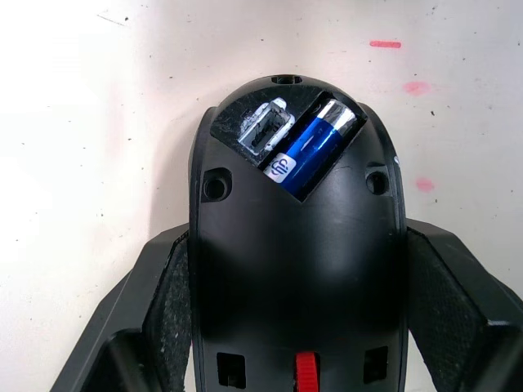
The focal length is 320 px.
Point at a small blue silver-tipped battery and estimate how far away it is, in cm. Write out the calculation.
Pixel: (291, 169)
Edges: (280, 183), (346, 105)
Span in pixels = sqrt((346 - 280)^2 + (183 - 105)^2) = 102 px
Actual span: about 2.6 cm
Distance = focal length * actual span / span in pixels = 320 * 2.6 / 102 = 8.2 cm
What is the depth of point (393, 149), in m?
0.086
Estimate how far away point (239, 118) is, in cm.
8.3
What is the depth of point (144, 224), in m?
0.104
